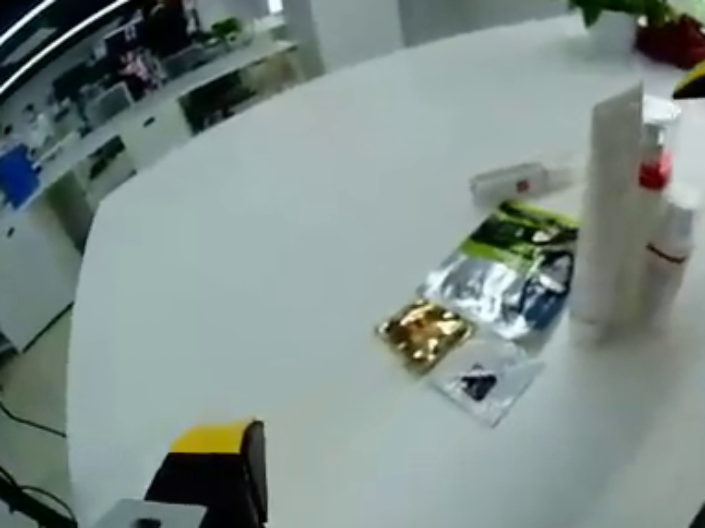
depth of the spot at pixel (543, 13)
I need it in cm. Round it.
198 cm.
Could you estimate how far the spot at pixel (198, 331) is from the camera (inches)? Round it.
16 in.
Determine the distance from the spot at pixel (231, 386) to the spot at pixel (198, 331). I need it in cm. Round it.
9 cm.
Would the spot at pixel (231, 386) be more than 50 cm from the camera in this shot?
No.
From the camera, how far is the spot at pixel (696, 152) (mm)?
365 mm.
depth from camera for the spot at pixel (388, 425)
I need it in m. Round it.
0.26 m.
